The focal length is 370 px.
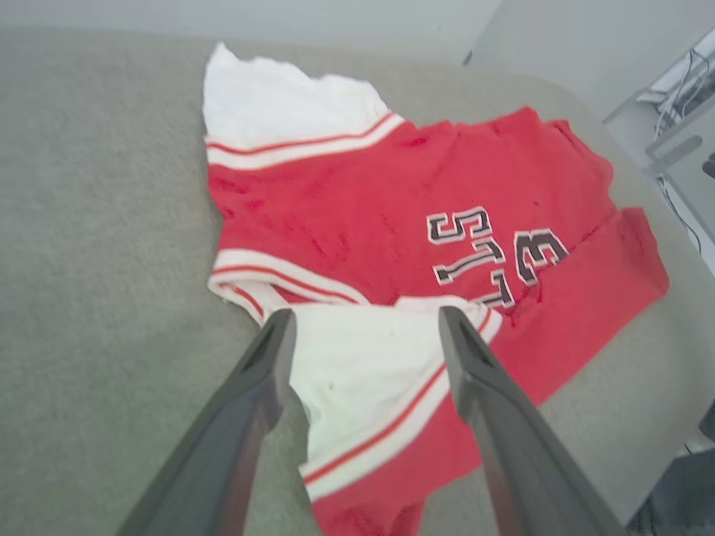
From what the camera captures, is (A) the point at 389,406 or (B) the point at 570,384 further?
(B) the point at 570,384

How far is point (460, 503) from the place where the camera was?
0.657 ft

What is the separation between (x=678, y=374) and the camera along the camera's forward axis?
1.113ft

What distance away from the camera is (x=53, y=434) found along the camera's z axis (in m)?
0.146

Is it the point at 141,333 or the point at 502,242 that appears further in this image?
the point at 502,242

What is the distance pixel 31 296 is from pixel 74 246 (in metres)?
0.030

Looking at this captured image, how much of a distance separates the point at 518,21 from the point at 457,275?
748 millimetres

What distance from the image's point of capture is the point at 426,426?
174 mm

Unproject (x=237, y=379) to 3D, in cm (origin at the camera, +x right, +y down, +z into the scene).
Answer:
(-2.7, 2.5, 8.3)

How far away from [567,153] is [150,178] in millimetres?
408

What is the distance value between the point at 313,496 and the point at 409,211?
18.9cm

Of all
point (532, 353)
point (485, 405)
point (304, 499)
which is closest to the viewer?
point (485, 405)

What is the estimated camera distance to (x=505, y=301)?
0.858ft

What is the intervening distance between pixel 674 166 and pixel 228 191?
1549 mm

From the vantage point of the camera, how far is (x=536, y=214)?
33.1cm

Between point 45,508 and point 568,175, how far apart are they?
470 mm

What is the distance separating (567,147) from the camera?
0.407m

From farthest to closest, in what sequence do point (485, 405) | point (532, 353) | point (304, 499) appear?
1. point (532, 353)
2. point (304, 499)
3. point (485, 405)

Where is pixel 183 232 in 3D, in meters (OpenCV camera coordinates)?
(-0.095, -0.019, 0.204)

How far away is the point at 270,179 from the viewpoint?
23.3 centimetres

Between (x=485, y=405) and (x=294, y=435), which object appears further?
(x=294, y=435)

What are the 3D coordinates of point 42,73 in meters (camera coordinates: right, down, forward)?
(-0.193, -0.119, 0.226)

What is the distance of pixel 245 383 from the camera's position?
3.21 inches
